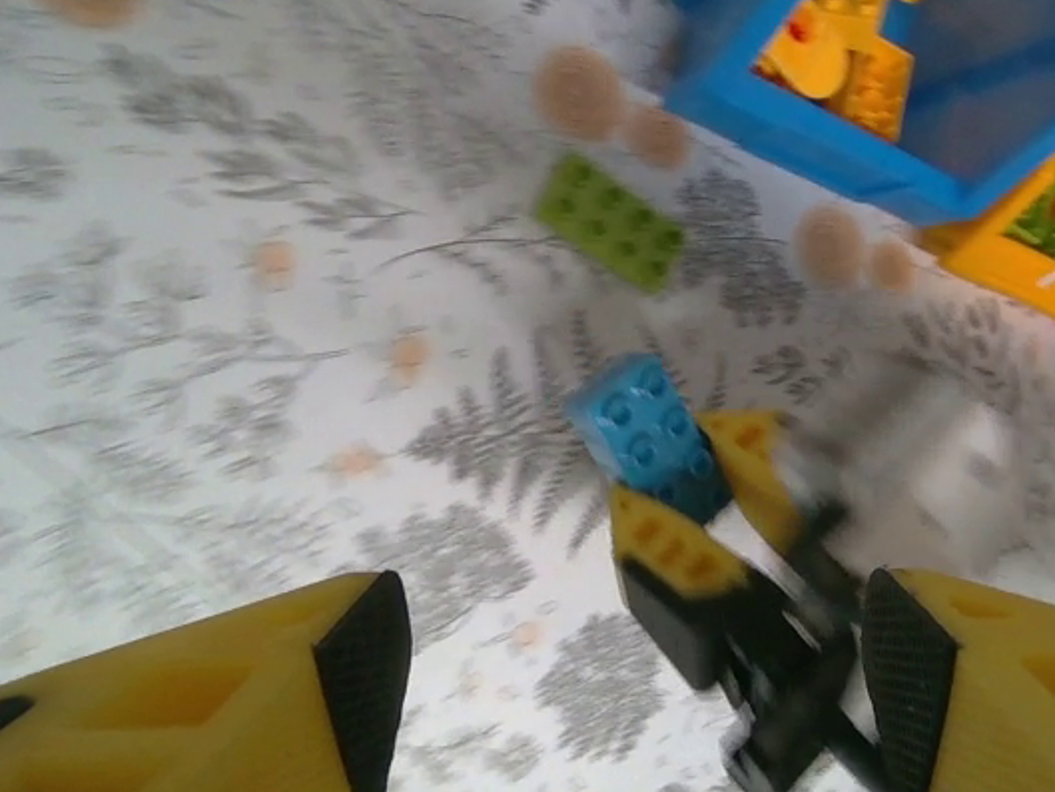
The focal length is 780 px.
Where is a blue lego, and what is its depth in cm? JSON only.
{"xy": [635, 421], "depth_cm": 25.5}
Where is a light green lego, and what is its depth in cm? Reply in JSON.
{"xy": [585, 206], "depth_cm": 31.9}
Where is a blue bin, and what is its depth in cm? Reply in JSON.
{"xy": [1010, 46], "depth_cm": 34.8}
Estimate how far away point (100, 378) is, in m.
0.25
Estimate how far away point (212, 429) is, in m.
0.26
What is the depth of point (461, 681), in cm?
29.9
